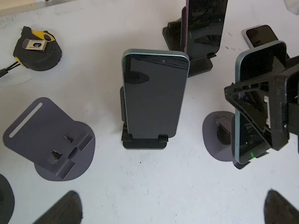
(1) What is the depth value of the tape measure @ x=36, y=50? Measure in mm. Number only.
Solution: 341
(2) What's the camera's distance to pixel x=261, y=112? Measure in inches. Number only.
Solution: 7.5
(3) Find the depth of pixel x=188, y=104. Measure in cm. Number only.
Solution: 35.7
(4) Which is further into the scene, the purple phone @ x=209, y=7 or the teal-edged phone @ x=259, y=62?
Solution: purple phone
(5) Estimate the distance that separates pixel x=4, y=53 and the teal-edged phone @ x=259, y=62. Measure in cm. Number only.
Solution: 41.4
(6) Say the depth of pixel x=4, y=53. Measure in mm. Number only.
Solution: 374
